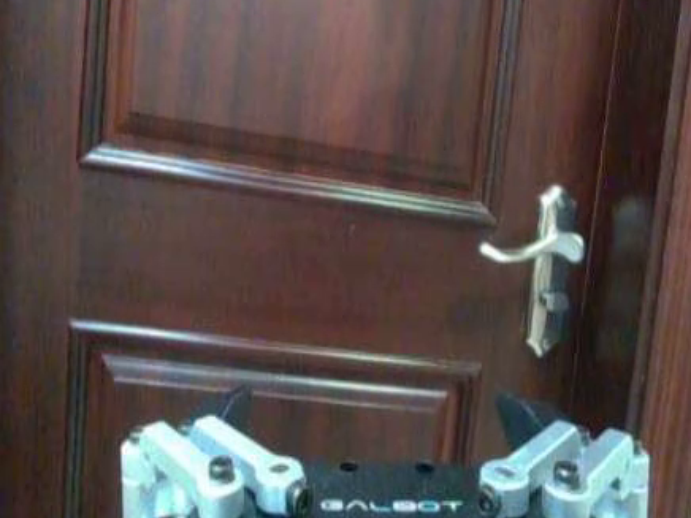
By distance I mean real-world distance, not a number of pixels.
Please determine how far apart the spot at pixel 658,349 and the spot at pixel 685,89 are.
Answer:
7.6 inches
Work out how far the spot at pixel 658,349 is from the camera's viewpoint.
Answer:
20.2 inches
What depth does the camera see the spot at pixel 482,393 at?
Answer:
24.7 inches
How far is the spot at pixel 178,182 from where the picture was taken?
Answer:
22.2 inches
